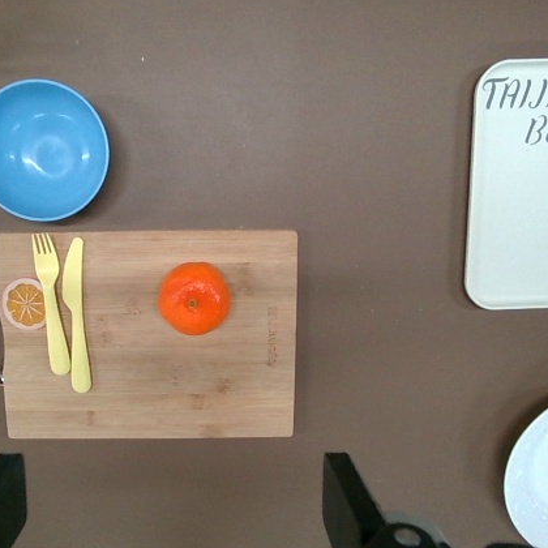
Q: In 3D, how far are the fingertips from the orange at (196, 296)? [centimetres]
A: 32.7 cm.
